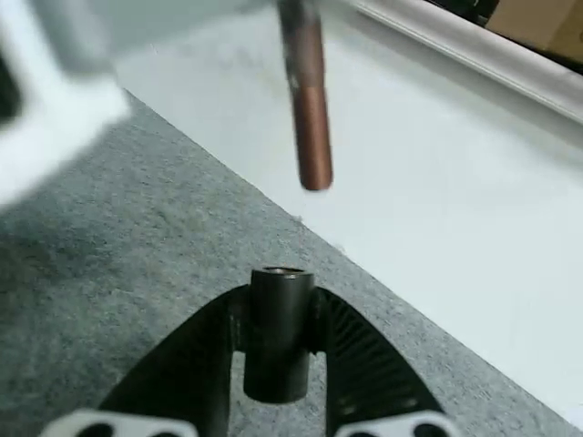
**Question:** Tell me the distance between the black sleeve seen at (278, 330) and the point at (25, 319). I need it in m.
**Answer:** Measured point to point, the black sleeve seen at (278, 330) and the point at (25, 319) are 0.172 m apart.

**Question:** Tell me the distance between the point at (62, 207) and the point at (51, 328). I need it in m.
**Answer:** Measured point to point, the point at (62, 207) and the point at (51, 328) are 0.122 m apart.

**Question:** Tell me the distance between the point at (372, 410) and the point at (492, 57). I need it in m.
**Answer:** Measured point to point, the point at (372, 410) and the point at (492, 57) are 0.362 m apart.

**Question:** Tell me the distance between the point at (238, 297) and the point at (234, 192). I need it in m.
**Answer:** Measured point to point, the point at (238, 297) and the point at (234, 192) are 0.368 m apart.

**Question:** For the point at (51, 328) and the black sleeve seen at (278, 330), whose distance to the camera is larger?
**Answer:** Of the point at (51, 328) and the black sleeve seen at (278, 330), the one sitting further away is the point at (51, 328).

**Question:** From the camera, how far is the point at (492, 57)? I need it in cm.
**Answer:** From the viewpoint of this photo, the point at (492, 57) is 35.8 cm away.

